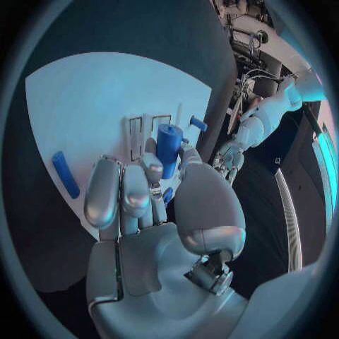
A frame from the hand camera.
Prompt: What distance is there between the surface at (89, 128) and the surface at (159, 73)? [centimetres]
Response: 11.6 cm

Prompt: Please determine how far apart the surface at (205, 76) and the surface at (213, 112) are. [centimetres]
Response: 17.1 cm

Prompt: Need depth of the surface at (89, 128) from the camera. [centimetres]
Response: 8.6 cm

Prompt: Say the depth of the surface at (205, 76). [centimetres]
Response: 19.4 cm

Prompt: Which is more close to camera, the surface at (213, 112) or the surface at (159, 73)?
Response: the surface at (159, 73)

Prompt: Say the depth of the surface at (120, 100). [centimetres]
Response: 9.9 cm

